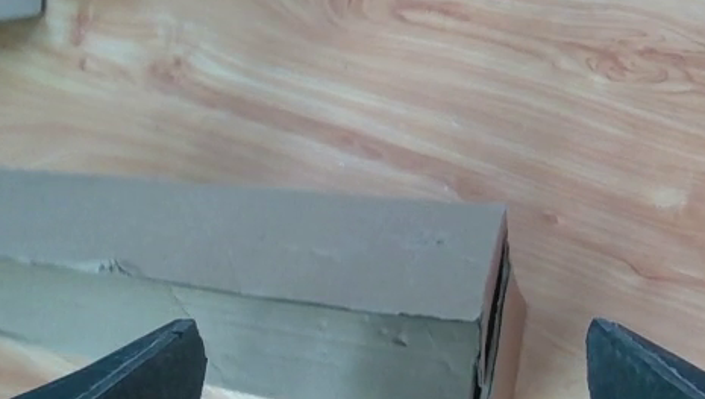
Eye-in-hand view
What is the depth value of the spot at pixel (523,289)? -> About 36.6 cm.
